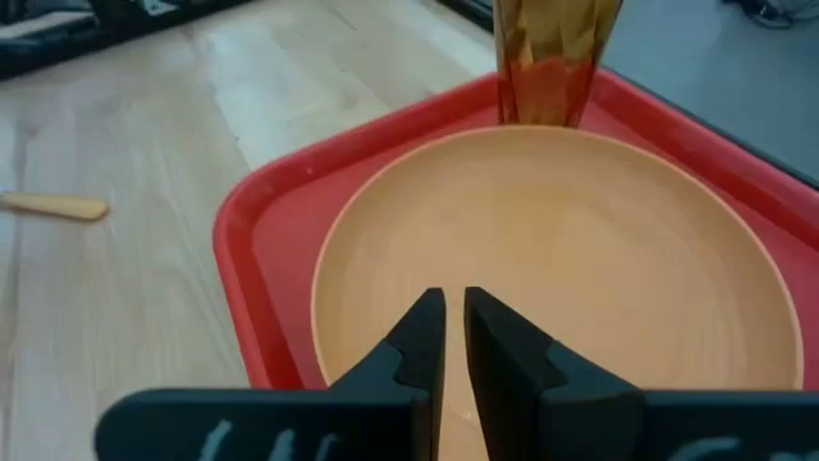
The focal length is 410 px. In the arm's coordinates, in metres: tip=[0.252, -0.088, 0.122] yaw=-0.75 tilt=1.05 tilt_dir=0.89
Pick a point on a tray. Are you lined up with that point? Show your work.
Tray: at (283, 205)
Where the gripper would land if lowered straight down: (461, 421)
Gap right in the image ≈ -0.126 m
Gap up in the image ≈ 0.165 m
Image right, in the arm's axes = (cos(yaw), sin(yaw)) = (cos(-0.75), sin(-0.75)) = (0.732, -0.682)
Image up, in the arm's axes = (-sin(yaw), cos(yaw)) = (0.682, 0.732)
Move = gap right · image right + gap up · image up = -0.126 · (0.732, -0.682) + 0.165 · (0.682, 0.732) = (0.020, 0.207) m
Target = tip + move = (0.252, -0.088) + (0.020, 0.207) = (0.272, 0.119) m
Distance to move = √(0.020² + 0.207²) = 0.208 m
Lined up (within 0.02 m)? 0.208 ≥ 0.02, so no
